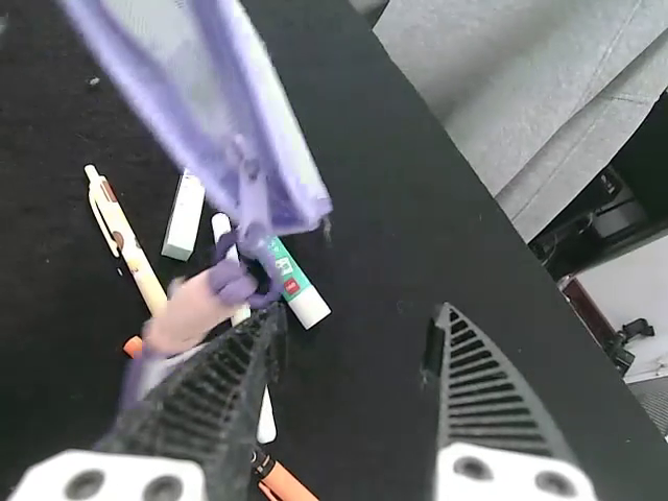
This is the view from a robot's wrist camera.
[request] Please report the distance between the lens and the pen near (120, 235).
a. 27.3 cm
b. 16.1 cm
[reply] a
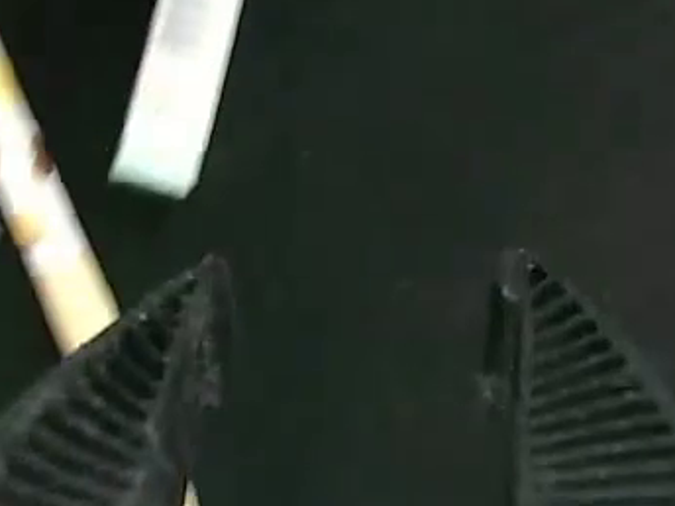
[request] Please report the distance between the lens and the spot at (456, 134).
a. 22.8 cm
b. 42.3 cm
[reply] a
